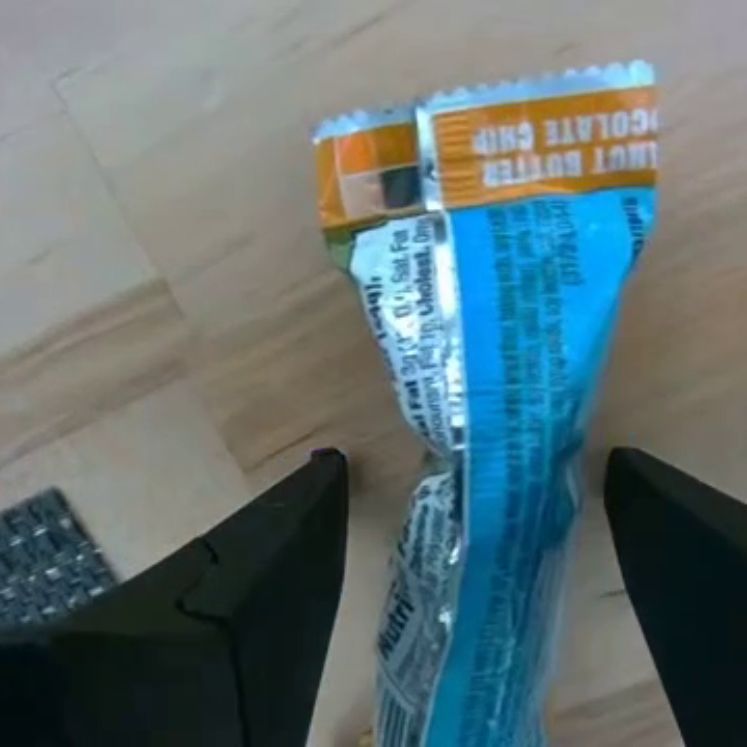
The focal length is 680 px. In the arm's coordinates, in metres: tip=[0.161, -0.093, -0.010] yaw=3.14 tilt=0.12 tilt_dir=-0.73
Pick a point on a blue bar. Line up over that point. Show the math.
Blue bar: pixel (496, 436)
Where the gripper would land: (496, 486)
Error right in the image ~ -0.001 m
Error up in the image ~ 0.019 m
Image right, in the arm's axes = (cos(yaw), sin(yaw)) = (cos(3.14), sin(3.14)) = (-1.000, 0.002)
Image up, in the arm's axes = (-sin(yaw), cos(yaw)) = (-0.002, -1.000)
Move = error right * image right + error up * image up = -0.001 * (-1.000, 0.002) + 0.019 * (-0.002, -1.000) = (0.001, -0.019) m
Goal = tip + move = (0.161, -0.093) + (0.001, -0.019) = (0.162, -0.112) m
Length of the move = sqrt(0.001**2 + (-0.019)**2) = 0.019 m
Lined up before the move (within 0.02 m)? 0.019 < 0.02, so yes
